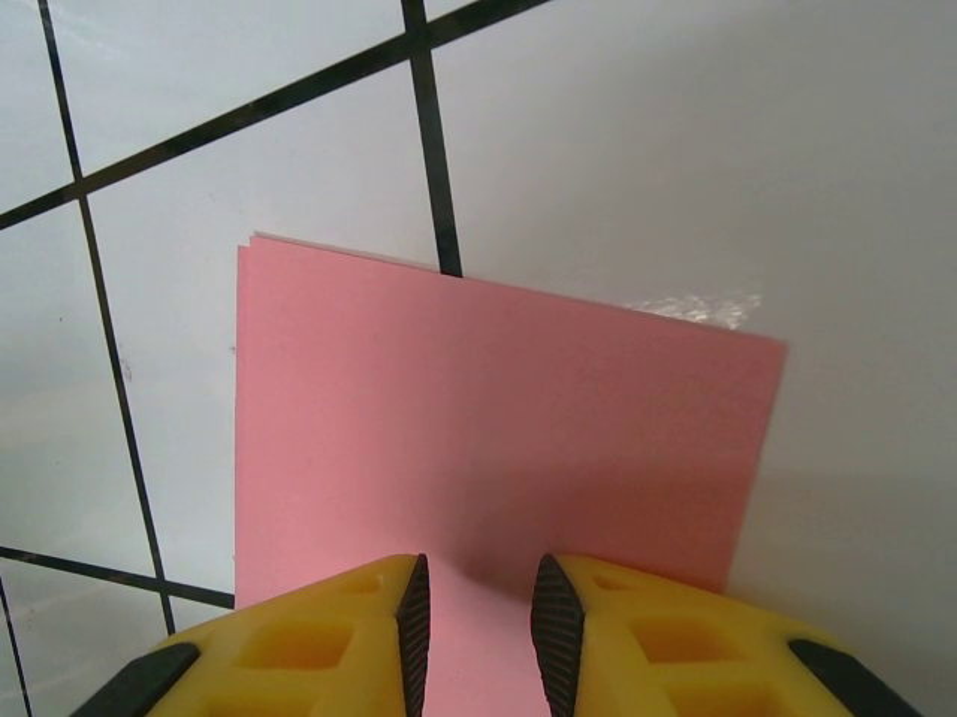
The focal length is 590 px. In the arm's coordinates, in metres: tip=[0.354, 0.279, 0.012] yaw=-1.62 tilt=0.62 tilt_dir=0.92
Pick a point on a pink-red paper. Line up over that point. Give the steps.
Pink-red paper: pixel (483, 426)
Going straight down, the gripper lands at: (502, 573)
Error right in the image ~ -0.002 m
Error up in the image ~ 0.025 m
Image right, in the arm's axes = (cos(yaw), sin(yaw)) = (cos(-1.62), sin(-1.62)) = (-0.049, -0.999)
Image up, in the arm's axes = (-sin(yaw), cos(yaw)) = (0.999, -0.049)
Move = error right * image right + error up * image up = -0.002 * (-0.049, -0.999) + 0.025 * (0.999, -0.049) = (0.025, 0.001) m
New position = tip + move = (0.354, 0.279) + (0.025, 0.001) = (0.379, 0.280) m
Length of the move = sqrt(0.025**2 + 0.001**2) = 0.025 m
Lined up already (within 0.02 m)? 0.025 >= 0.02, so no
